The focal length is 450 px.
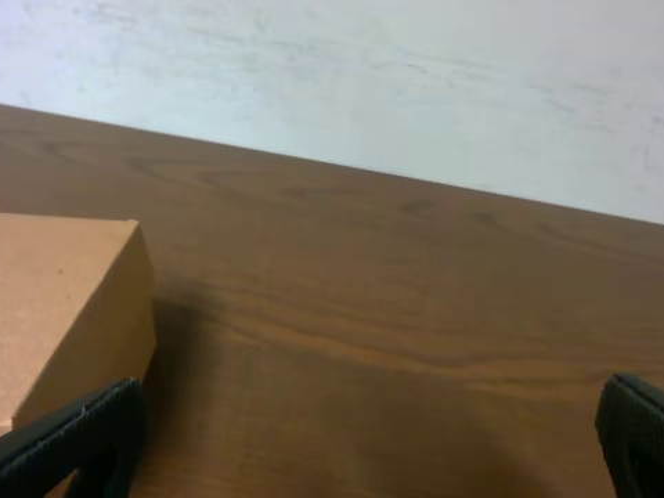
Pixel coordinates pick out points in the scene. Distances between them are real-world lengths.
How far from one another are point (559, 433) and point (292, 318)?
0.202 metres

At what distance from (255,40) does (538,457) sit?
0.519 m

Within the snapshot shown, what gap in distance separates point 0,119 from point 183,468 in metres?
0.590

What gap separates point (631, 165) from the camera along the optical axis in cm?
53.5

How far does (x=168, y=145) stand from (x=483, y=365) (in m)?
0.483

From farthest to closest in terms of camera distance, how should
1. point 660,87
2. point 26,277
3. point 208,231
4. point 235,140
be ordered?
point 235,140
point 660,87
point 208,231
point 26,277

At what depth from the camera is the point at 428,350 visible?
1.101ft

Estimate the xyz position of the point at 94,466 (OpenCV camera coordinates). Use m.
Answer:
(-0.043, 0.040, 0.084)

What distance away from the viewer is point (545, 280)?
431 mm

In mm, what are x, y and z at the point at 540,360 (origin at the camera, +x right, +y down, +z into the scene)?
(162, 86, 338)

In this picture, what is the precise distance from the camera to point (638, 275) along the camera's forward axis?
1.491 feet

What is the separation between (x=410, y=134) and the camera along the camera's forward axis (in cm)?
56.8

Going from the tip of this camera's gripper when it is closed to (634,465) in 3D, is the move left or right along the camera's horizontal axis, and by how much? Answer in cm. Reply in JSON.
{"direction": "right", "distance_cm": 5.1}

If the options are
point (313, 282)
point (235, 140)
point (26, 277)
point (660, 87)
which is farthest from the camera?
point (235, 140)

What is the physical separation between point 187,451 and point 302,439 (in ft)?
0.209

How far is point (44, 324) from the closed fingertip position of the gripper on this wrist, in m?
0.150

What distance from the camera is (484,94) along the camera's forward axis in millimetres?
526

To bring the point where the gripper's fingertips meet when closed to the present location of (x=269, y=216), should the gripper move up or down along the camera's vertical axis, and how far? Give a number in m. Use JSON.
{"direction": "up", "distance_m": 0.069}

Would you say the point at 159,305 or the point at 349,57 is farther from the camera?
the point at 349,57

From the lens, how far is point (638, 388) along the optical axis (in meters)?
0.081

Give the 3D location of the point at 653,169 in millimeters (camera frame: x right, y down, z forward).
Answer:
(403, -100, 533)

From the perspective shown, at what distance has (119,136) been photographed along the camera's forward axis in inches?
24.07

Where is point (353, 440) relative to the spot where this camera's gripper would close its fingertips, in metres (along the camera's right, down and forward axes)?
(0.007, 0.080, 0.173)

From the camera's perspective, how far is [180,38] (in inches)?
22.10

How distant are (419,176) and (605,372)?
1.111ft

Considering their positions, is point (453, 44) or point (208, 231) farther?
point (453, 44)

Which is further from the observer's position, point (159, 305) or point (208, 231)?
point (208, 231)
